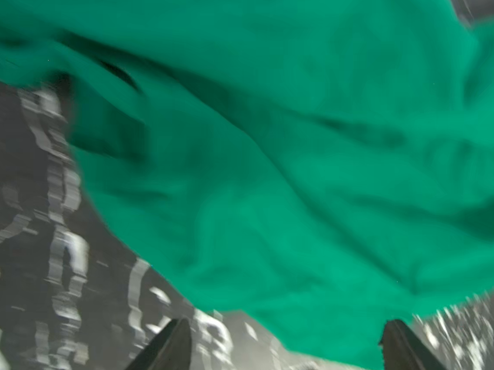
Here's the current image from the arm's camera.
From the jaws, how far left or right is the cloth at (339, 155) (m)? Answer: Right 0.037 m
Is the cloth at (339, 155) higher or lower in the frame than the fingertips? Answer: Higher
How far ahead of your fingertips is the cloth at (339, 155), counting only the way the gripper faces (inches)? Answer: 5.2 in
